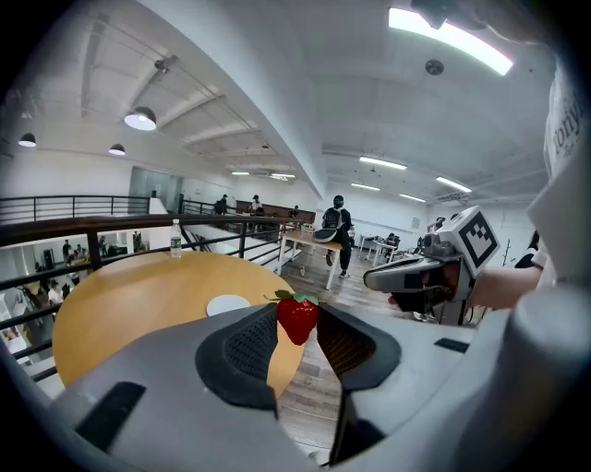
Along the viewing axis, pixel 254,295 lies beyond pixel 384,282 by 0.37 metres.
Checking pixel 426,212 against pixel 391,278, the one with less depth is pixel 391,278.
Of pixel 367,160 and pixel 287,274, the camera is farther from pixel 367,160.
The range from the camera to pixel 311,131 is 2.45 metres.
